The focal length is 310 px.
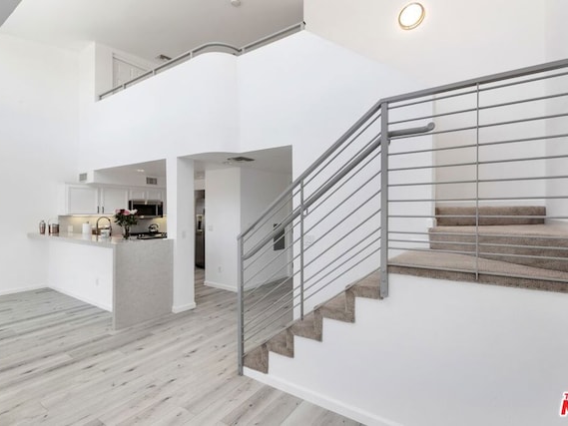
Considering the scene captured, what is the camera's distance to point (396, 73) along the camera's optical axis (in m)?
3.06

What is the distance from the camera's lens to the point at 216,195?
19.9 ft

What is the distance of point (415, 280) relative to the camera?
6.13ft

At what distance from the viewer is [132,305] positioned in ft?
13.4

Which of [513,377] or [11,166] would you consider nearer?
[513,377]

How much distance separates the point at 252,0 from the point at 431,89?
467 cm

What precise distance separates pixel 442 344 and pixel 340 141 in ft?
4.79

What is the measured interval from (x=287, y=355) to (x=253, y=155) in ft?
9.12

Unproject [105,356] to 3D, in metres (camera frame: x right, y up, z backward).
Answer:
(-1.87, -1.51, -3.24)

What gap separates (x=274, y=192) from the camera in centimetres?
639

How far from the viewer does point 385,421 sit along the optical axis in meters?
2.06

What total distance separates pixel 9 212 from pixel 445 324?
710 cm

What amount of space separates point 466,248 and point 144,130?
4897 mm

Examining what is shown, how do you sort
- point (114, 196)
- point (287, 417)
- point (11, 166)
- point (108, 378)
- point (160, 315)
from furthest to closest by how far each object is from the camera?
point (114, 196)
point (11, 166)
point (160, 315)
point (108, 378)
point (287, 417)

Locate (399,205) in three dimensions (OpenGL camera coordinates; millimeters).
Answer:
(1149, 80, -3018)

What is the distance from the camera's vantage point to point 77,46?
6.30 metres

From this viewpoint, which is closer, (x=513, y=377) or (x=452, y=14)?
(x=513, y=377)

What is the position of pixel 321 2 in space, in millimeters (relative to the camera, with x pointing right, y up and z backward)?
(537, 2970, -4308)

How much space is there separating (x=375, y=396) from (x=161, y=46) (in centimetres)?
733

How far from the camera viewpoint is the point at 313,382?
2.38 meters

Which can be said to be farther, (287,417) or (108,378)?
(108,378)

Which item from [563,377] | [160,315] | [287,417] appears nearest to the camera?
[563,377]

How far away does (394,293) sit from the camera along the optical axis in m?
1.94
